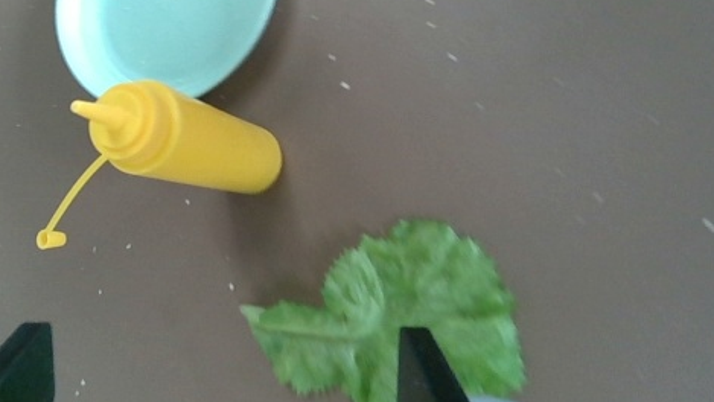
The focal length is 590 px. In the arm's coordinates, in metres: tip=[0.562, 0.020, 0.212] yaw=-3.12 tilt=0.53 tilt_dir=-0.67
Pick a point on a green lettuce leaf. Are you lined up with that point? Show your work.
Green lettuce leaf: at (420, 276)
Where the gripper would land: (395, 292)
Gap right in the image ~ 0.016 m
Gap up in the image ~ 0.010 m
Image right, in the arm's axes = (cos(yaw), sin(yaw)) = (cos(-3.12), sin(-3.12)) = (-1.000, -0.022)
Image up, in the arm's axes = (-sin(yaw), cos(yaw)) = (0.022, -1.000)
Move = gap right * image right + gap up * image up = 0.016 * (-1.000, -0.022) + 0.010 * (0.022, -1.000) = (-0.016, -0.010) m
Target = tip + move = (0.562, 0.020) + (-0.016, -0.010) = (0.546, 0.010) m
Length of the move = sqrt((-0.016)**2 + (-0.010)**2) = 0.019 m
Lined up (within 0.02 m)? 0.019 < 0.02, so yes
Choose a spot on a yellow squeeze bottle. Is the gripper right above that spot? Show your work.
Yellow squeeze bottle: at (153, 131)
Where the gripper would land: (395, 292)
Gap right in the image ~ -0.076 m
Gap up in the image ~ 0.080 m
Image right, in the arm's axes = (cos(yaw), sin(yaw)) = (cos(-3.12), sin(-3.12)) = (-1.000, -0.022)
Image up, in the arm's axes = (-sin(yaw), cos(yaw)) = (0.022, -1.000)
Move = gap right * image right + gap up * image up = -0.076 * (-1.000, -0.022) + 0.080 * (0.022, -1.000) = (0.078, -0.078) m
Target = tip + move = (0.562, 0.020) + (0.078, -0.078) = (0.640, -0.058) m
Length of the move = sqrt(0.078**2 + (-0.078)**2) = 0.110 m
Lined up (within 0.02 m)? 0.110 >= 0.02, so no
